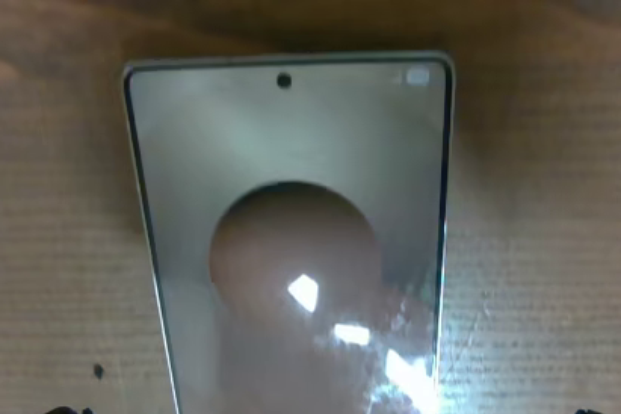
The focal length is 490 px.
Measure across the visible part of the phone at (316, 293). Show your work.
Physical size ~ 7.5 cm
Endpoints: (157, 293), (440, 293)
Size in pixels = 440 - 157 = 283 px
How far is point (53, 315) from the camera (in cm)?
14.4
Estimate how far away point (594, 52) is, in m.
0.117
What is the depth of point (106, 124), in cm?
12.4
